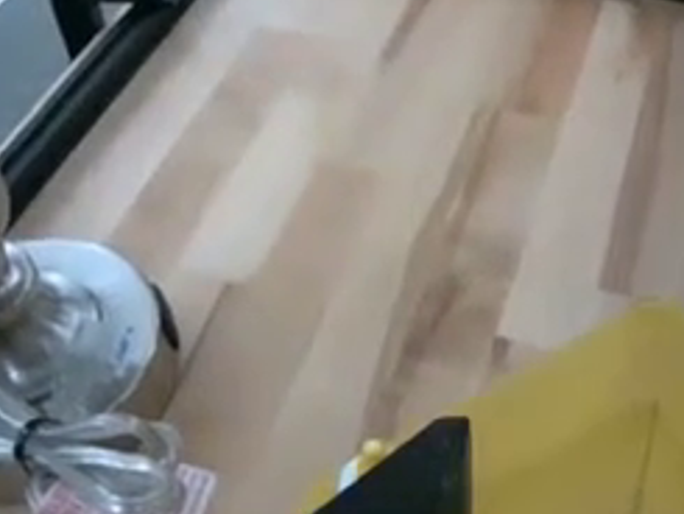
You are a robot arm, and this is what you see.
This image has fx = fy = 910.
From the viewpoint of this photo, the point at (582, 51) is 601mm away.
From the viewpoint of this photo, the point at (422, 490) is 82mm away.
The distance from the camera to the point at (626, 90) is 572mm.
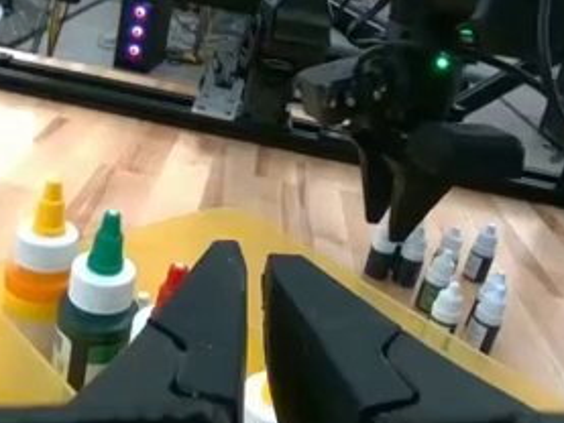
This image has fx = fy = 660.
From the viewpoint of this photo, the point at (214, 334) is 72mm away.
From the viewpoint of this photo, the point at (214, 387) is 62mm away.
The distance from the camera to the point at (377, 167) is 478mm.
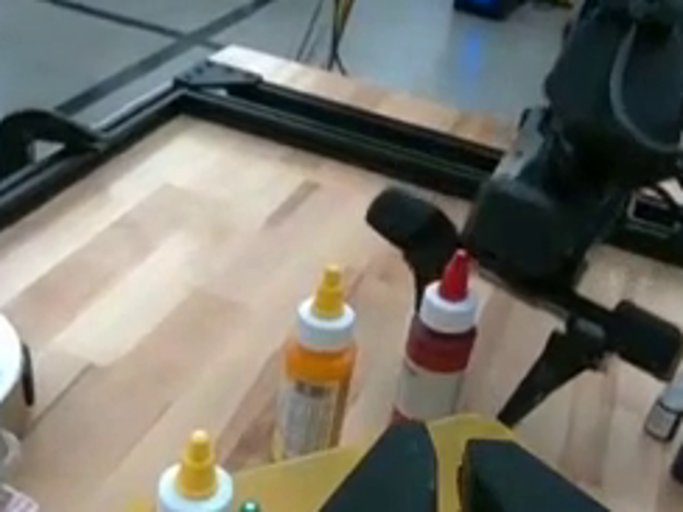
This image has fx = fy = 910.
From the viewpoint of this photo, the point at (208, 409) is 498mm away.
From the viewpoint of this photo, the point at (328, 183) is 740mm away.
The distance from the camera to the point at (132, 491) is 442mm.
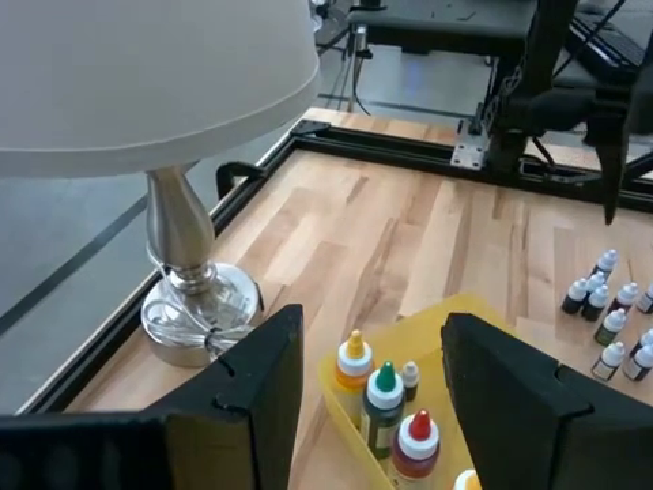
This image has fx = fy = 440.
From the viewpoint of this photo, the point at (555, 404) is 61mm away.
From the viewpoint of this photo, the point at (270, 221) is 652mm away.
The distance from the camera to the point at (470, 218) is 650mm.
